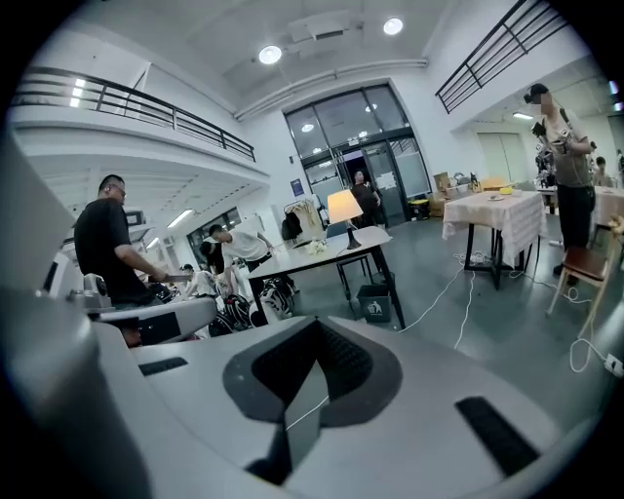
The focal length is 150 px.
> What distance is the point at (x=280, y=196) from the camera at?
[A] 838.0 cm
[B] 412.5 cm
B
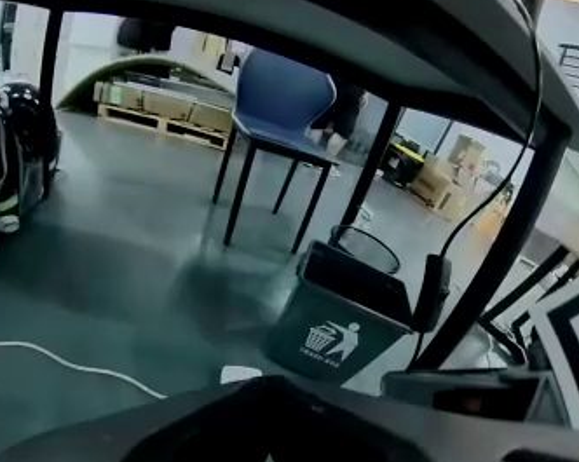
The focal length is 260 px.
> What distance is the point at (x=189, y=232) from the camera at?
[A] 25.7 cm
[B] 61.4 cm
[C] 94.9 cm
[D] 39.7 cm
C
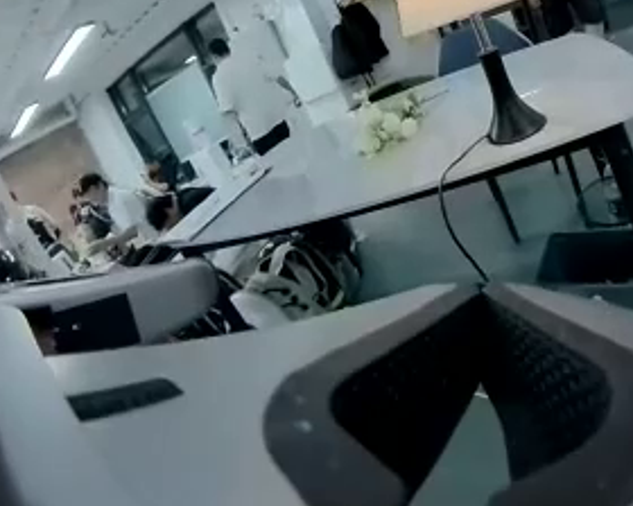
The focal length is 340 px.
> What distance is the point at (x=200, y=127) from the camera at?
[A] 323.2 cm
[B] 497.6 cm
B
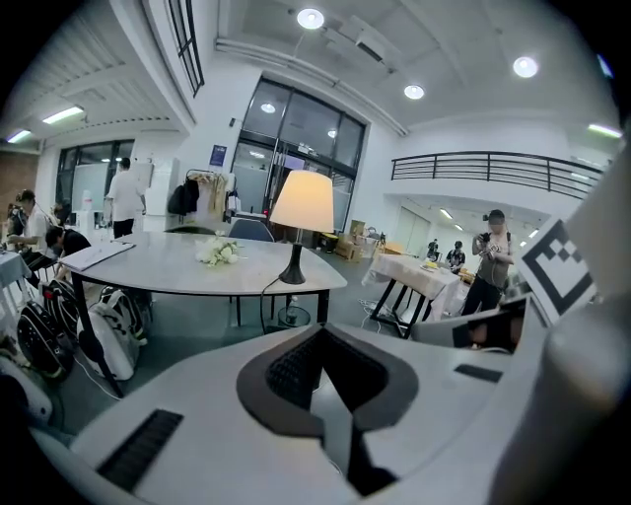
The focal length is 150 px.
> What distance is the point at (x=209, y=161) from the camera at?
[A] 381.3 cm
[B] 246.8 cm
B
